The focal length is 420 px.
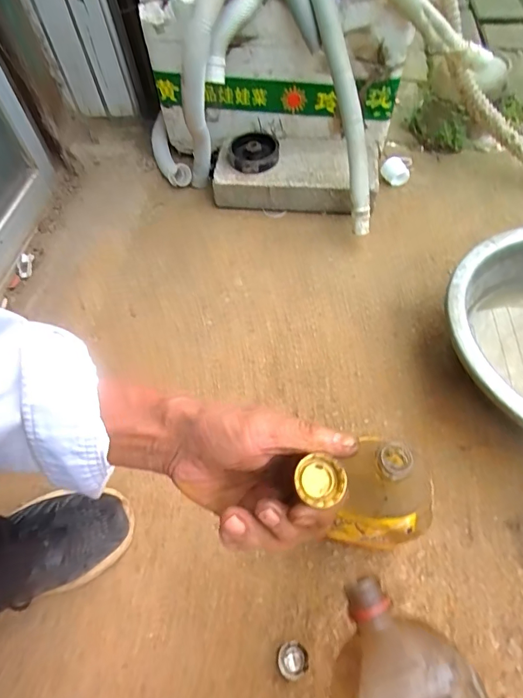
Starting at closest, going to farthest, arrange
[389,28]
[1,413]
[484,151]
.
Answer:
[1,413], [389,28], [484,151]

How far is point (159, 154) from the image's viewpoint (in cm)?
81.8

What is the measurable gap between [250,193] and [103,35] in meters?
0.375

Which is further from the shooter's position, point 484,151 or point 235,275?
point 484,151

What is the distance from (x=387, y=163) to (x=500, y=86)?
0.261 metres

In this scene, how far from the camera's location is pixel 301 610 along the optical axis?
1.464 feet

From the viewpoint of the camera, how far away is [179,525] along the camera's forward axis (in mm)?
501

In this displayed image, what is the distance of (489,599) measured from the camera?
444 millimetres

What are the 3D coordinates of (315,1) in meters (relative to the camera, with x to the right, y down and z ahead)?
(0.075, -0.484, 0.583)

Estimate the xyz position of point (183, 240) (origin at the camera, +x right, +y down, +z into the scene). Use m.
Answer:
(-0.144, -0.199, 0.766)

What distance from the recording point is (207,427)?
0.274m

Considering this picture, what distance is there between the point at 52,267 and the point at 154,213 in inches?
8.69

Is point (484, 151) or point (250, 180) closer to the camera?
point (250, 180)

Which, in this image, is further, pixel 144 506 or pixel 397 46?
pixel 397 46

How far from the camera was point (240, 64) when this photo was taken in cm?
67.7

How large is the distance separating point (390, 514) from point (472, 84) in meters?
0.734

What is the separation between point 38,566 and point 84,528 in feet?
0.171

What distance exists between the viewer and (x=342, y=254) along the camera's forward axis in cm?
72.3

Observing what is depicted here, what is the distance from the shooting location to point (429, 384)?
1.935 feet

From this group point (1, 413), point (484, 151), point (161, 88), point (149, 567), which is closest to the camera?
point (1, 413)

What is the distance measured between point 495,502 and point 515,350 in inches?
8.20

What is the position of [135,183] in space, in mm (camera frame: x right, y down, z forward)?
(-256, -336, 848)

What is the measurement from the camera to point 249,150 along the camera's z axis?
757 millimetres
